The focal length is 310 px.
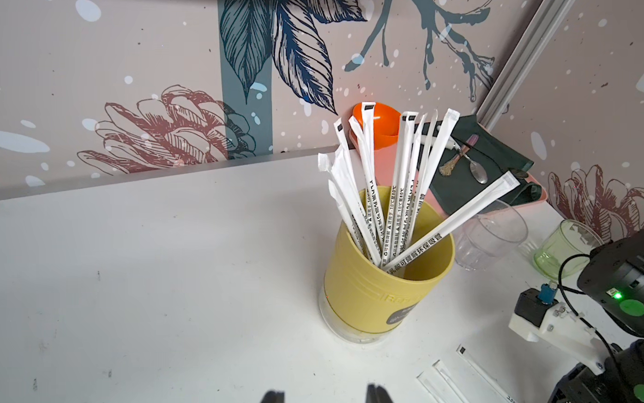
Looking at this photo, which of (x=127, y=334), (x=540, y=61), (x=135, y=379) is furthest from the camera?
(x=540, y=61)

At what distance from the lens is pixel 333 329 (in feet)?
1.235

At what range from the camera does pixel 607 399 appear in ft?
0.881

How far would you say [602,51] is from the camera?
0.609m

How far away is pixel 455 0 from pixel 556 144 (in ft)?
1.222

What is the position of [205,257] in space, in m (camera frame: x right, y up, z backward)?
(-0.159, -0.072, -0.422)

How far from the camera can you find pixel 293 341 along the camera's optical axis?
1.211 ft

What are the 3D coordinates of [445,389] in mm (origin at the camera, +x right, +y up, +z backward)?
(150, -215, -364)

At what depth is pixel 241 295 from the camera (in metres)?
0.395

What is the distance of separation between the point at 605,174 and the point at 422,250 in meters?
0.568

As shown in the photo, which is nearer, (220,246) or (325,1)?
(220,246)

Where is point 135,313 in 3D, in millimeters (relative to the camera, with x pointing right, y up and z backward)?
(-216, -122, -357)

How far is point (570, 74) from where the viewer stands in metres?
0.661

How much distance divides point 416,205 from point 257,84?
352mm

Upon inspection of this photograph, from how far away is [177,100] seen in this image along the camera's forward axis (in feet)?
1.638

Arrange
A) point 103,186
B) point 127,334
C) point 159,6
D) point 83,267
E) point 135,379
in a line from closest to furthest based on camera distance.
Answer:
point 135,379, point 127,334, point 83,267, point 159,6, point 103,186

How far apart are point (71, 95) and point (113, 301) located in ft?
0.878

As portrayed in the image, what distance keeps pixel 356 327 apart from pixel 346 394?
7.2cm

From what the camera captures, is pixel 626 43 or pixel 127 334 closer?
pixel 127 334

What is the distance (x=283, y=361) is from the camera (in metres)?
0.351

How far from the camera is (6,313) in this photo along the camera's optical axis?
33.2 centimetres

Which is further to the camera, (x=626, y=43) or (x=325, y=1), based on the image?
(x=626, y=43)

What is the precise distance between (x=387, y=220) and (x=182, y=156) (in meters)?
0.389
